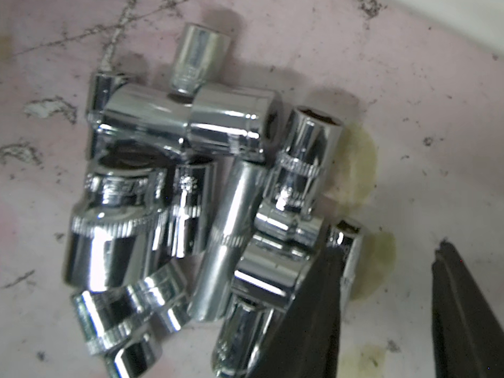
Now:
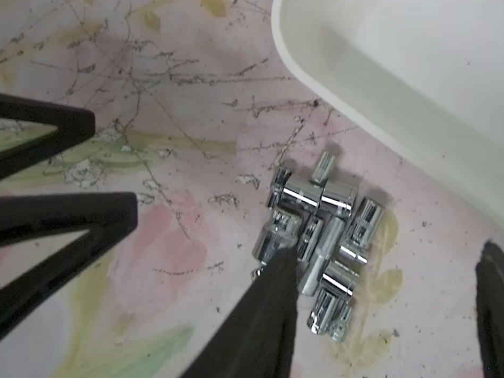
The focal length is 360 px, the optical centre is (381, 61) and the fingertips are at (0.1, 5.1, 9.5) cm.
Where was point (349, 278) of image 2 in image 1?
[288, 269]
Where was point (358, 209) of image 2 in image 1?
[281, 137]
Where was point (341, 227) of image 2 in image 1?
[257, 178]
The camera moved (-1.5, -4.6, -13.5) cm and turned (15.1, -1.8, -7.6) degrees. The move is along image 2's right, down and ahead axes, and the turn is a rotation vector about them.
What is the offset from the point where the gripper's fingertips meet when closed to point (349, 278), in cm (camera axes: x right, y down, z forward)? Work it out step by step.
Same point in image 1: (288, 269)
Lens distortion: small
With the camera's turn undone = (288, 269) rotated by (-15.1, 1.8, 7.6) degrees = (242, 401)
Disparity in y = 401 - 278 = 123 px
Pixels from centre = 401 - 61 = 340 px
Depth = (focal length * move down - pixels from centre * move ahead) / disparity = (360 * (-4.6) - 340 * (-13.5)) / 123 = (-1656 - (-4590)) / 123 = 2934 / 123 = 23.9 cm
Right of the camera ~ -2.1 cm
Down from the camera ~ 13.5 cm
Offset = (right, down, depth) - fingertips = (-2.1, 13.5, 23.9) - (0.1, 5.1, 9.5) = (-2.2, 8.4, 14.4) cm
Between the fingers? no
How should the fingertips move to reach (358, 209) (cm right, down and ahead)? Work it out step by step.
Same point in image 1: (281, 137)
Lens distortion: small
With the camera's turn undone = (281, 137) rotated by (-15.1, 1.8, 7.6) degrees = (268, 228)
Disparity in x = 268 - 358 = -90 px
Pixels from centre = 268 - 381 = -113 px
Depth = (focal length * move right - pixels from centre * move ahead) / disparity = (360 * (-1.5) - (-113) * (-13.5)) / (-90) = (-540 - 1525.5) / (-90) = -2065.5 / (-90) = 22.9 cm
Right of the camera ~ -1.5 cm
Down from the camera ~ 8.8 cm
Offset = (right, down, depth) - fingertips = (-1.5, 8.8, 22.9) - (0.1, 5.1, 9.5) = (-1.6, 3.7, 13.4) cm
Between the fingers? no
